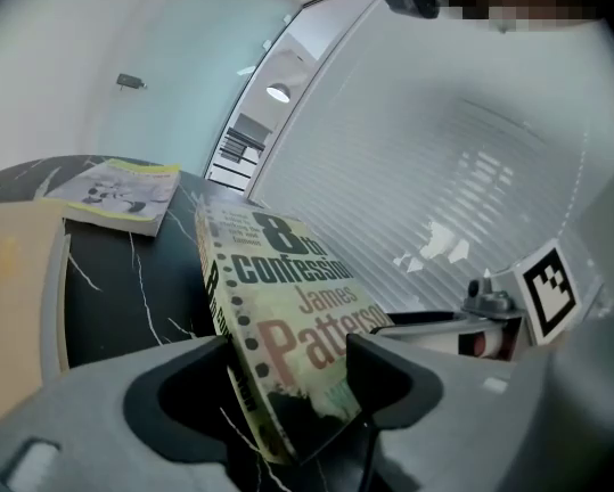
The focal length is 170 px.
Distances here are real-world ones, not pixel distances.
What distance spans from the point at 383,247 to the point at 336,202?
19.2 centimetres

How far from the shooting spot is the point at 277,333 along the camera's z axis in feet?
0.334

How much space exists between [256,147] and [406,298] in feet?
6.009

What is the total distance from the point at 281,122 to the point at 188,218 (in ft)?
2.120

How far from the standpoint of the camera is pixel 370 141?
1.480 feet

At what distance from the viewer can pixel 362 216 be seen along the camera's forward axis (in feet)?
1.516

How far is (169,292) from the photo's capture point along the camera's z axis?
0.396ft

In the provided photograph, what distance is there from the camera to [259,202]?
2.373ft

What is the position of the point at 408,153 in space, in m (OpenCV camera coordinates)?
(0.263, -0.241, 0.390)

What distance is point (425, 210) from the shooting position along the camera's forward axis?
36.8 cm

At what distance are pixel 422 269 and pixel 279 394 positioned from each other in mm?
408

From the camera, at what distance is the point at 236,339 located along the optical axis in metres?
0.089

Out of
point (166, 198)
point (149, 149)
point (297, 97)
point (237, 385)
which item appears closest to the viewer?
point (237, 385)

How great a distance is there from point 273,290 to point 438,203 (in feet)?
1.386

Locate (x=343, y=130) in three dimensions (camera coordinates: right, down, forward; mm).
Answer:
(122, -376, 505)

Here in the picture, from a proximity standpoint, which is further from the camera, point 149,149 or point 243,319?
point 149,149

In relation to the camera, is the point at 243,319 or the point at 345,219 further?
the point at 345,219

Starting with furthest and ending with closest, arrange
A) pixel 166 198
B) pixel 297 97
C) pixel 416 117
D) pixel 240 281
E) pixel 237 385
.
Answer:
pixel 297 97
pixel 416 117
pixel 166 198
pixel 240 281
pixel 237 385

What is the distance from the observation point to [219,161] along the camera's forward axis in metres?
1.438

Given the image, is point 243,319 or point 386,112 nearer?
point 243,319

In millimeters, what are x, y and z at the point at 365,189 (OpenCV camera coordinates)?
(161, -156, 460)

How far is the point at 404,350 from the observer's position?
0.076 m

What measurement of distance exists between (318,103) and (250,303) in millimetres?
760
